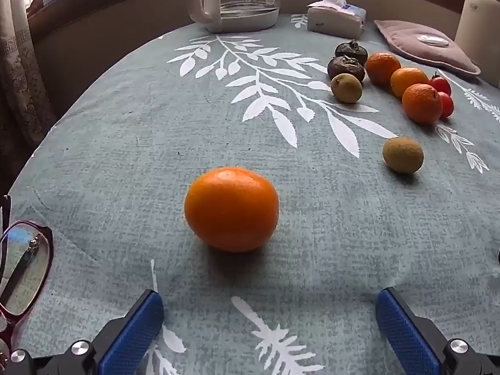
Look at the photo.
(1) Is it wrong to say the oval orange citrus seen at x=230, y=204 isn't to the left of the small red tomato seen at x=447, y=103?
Solution: Yes.
(2) If this image loads line by line from the bottom up, which of the small red tomato seen at x=447, y=103 or the oval orange citrus seen at x=230, y=204 appears on screen first?
Solution: The oval orange citrus.
(3) Which appears later when sweeping across the photo from left to right, the small red tomato seen at x=447, y=103 or the oval orange citrus seen at x=230, y=204?
Solution: The small red tomato.
